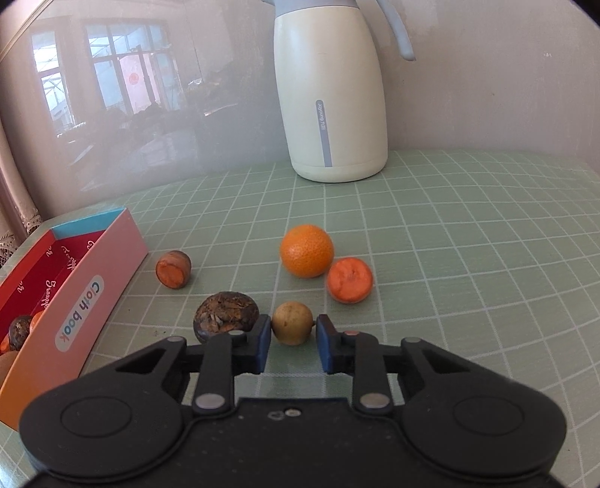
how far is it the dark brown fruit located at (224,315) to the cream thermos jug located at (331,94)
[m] 0.239 metres
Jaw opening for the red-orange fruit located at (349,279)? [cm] 3.0 centimetres
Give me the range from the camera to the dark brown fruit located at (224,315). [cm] 15.9 centimetres
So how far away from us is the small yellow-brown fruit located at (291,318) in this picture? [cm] 13.1 centimetres
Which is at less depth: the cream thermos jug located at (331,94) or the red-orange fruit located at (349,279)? the red-orange fruit
